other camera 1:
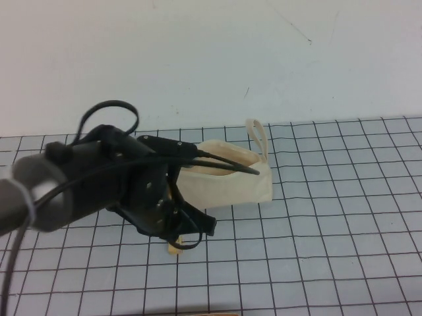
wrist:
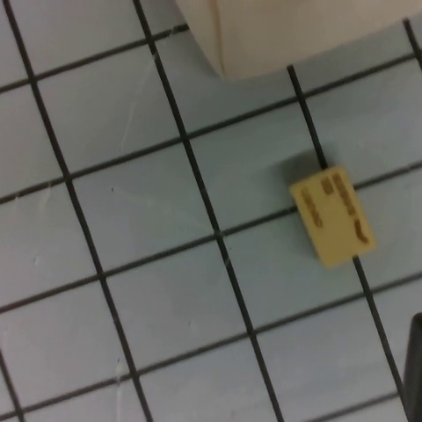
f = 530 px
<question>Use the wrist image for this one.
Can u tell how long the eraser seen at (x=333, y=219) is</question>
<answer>3.6 cm</answer>
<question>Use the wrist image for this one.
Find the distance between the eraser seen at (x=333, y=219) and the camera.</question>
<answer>20.5 cm</answer>
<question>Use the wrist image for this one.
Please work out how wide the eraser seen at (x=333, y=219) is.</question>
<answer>2.3 cm</answer>
